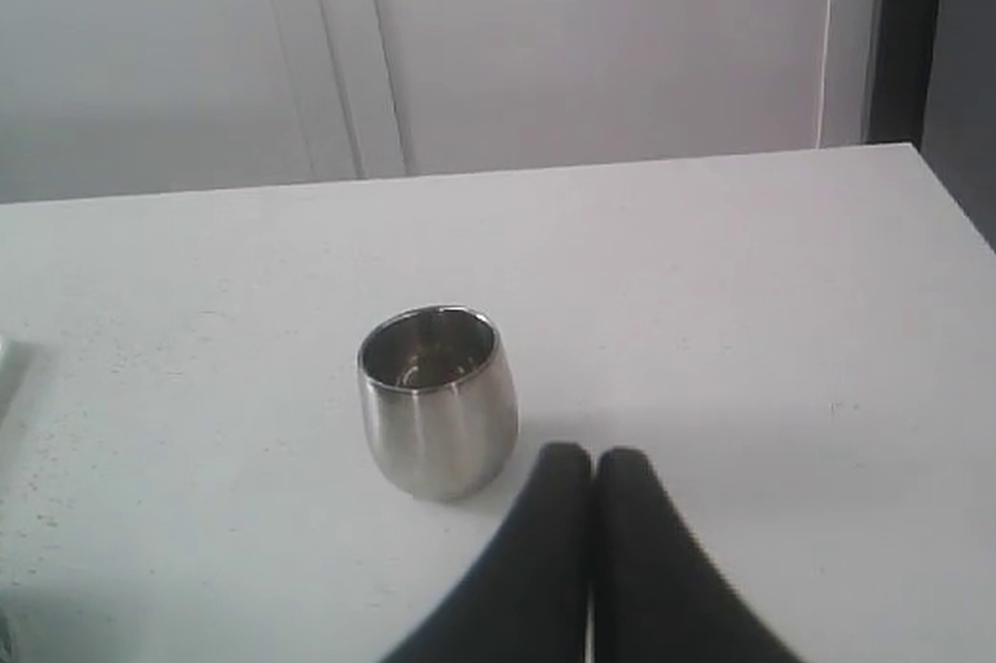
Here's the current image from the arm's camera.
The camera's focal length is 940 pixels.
Let's figure out how wide the small steel cup at column 436, row 392 is. Report lengths in centimeters. Reply in plain English.
Side to side, the width of the small steel cup at column 436, row 392 is about 7.1 centimetres.

Can you tell how far the small steel cup at column 436, row 392 is from the camera, in centimeters? Reply in plain English.
From the viewpoint of this photo, the small steel cup at column 436, row 392 is 42.1 centimetres away.

